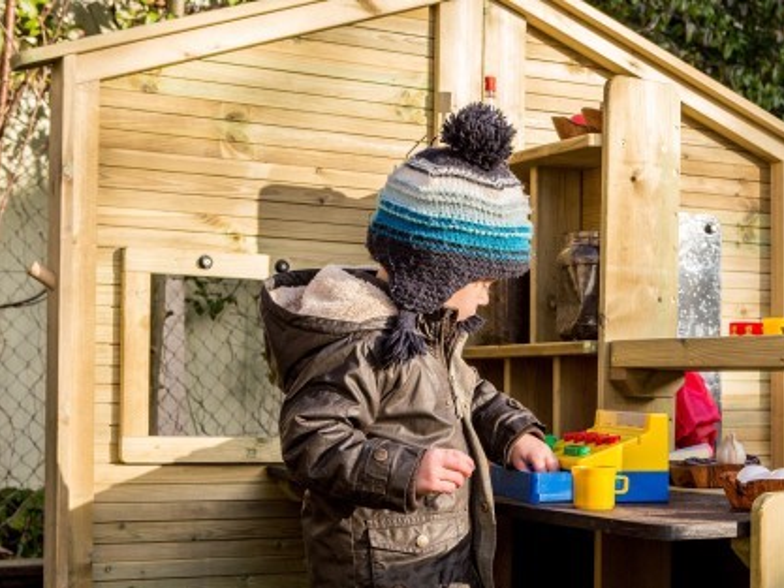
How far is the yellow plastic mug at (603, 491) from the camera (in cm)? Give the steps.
Opposite edges: (572, 488), (628, 488)
Real size ≈ 12.8 cm
Size in the image = 628 - 572 = 56 px
Focal length ≈ 1470 px
Depth = focal length · real size / size in the image = 1470 · 12.8 / 56 = 336.0 cm
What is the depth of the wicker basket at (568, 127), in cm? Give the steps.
Opposite edges: (553, 126), (588, 126)
Real size ≈ 11.2 cm
Size in the image = 588 - 553 = 35 px
Depth = focal length · real size / size in the image = 1470 · 11.2 / 35 = 470.4 cm
